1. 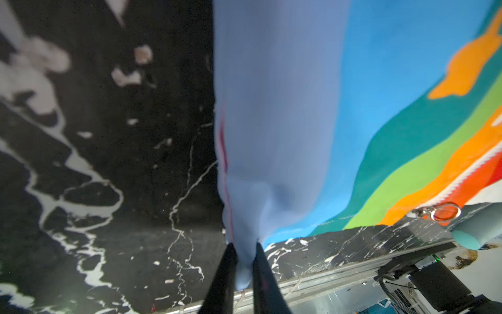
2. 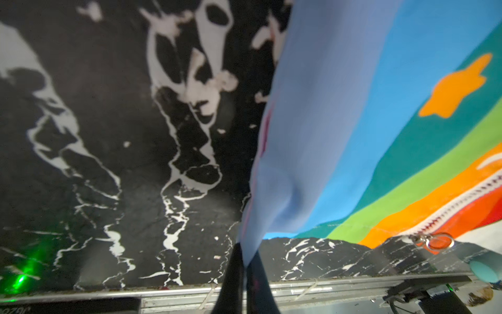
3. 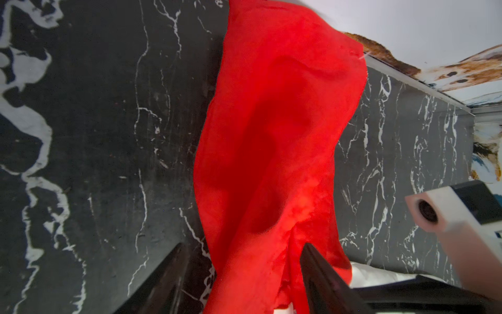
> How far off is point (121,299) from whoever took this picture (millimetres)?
117 mm.
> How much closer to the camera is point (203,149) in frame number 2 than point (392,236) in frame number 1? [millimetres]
132 mm.
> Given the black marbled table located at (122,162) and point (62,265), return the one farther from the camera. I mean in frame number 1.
Point (62,265).
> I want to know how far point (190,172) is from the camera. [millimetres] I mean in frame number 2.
85 mm.
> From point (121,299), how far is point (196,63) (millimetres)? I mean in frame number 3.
161 mm.
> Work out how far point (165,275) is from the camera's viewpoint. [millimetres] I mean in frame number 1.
114 mm.
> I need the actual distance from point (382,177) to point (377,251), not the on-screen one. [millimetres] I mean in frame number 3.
99 mm.
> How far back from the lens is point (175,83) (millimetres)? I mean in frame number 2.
61 mm.
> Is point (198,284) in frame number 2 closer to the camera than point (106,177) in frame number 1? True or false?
False.
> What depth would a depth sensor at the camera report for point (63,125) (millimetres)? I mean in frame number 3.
100 mm.
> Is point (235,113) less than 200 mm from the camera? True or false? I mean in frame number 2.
True.
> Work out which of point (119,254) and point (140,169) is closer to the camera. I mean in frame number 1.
Point (140,169).
